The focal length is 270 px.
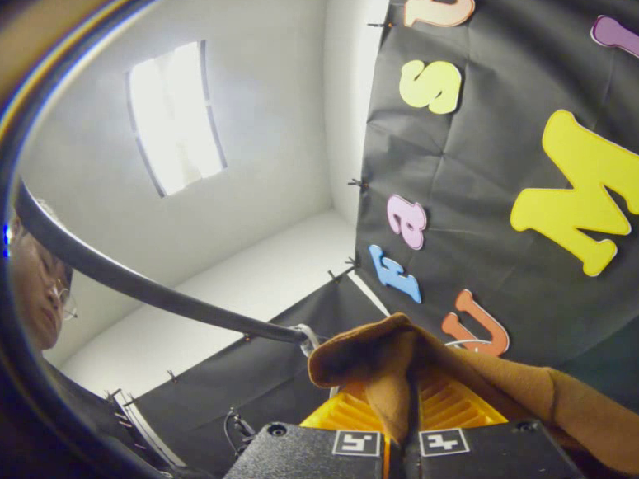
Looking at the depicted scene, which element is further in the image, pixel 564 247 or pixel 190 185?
pixel 190 185

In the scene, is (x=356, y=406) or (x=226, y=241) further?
(x=226, y=241)

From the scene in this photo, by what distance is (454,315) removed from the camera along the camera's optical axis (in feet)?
2.669

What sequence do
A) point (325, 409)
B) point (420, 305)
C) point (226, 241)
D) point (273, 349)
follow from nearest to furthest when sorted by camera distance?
point (325, 409), point (420, 305), point (273, 349), point (226, 241)

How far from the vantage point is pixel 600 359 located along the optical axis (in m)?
0.291

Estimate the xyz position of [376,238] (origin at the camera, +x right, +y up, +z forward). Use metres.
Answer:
(0.259, 0.005, 1.189)

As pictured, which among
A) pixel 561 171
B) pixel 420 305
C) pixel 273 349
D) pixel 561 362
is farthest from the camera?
pixel 273 349

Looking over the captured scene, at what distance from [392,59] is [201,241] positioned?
2059 millimetres

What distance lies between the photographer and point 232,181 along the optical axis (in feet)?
6.597

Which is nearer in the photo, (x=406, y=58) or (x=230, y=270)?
(x=406, y=58)

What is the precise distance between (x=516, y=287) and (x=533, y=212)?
24.6 cm

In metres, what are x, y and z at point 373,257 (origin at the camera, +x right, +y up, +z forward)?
(0.257, -0.100, 1.255)

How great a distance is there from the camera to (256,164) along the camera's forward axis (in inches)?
79.83

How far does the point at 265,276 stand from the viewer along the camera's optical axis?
7.493 feet

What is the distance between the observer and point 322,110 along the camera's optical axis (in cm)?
197.3

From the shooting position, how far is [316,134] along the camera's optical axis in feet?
6.915

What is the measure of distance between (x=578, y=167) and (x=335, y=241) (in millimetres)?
2139

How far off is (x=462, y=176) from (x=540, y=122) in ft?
0.959

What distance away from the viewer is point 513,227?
0.499 m

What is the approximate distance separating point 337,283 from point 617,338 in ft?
4.181

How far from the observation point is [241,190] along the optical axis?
6.900 feet

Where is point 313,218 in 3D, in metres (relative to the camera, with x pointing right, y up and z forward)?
(-0.064, 0.243, 2.674)

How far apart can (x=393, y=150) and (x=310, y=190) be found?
1635 mm
